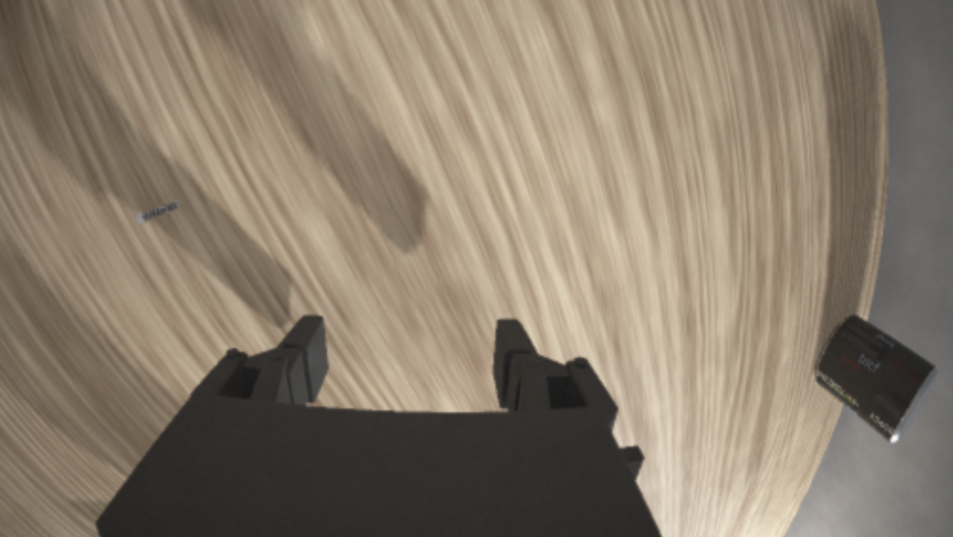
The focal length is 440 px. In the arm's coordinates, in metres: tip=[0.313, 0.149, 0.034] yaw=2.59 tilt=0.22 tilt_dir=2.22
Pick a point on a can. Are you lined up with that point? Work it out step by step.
Can: at (874, 377)
Going straight down, the gripper lands at: (404, 326)
Error right in the picture ≈ 0.360 m
Error up in the picture ≈ -0.078 m
Picture right, in the arm's axes = (cos(yaw), sin(yaw)) = (cos(2.59), sin(2.59)) = (-0.852, 0.524)
Picture up, in the arm's axes = (-sin(yaw), cos(yaw)) = (-0.524, -0.852)
Move = error right * picture right + error up * picture up = 0.360 * (-0.852, 0.524) + (-0.078) * (-0.524, -0.852) = (-0.266, 0.255) m
Goal = tip + move = (0.313, 0.149) + (-0.266, 0.255) = (0.047, 0.404) m
Length of the move = sqrt((-0.266)^2 + 0.255^2) = 0.368 m
Lined up (within 0.02 m)? 0.368 >= 0.02, so no
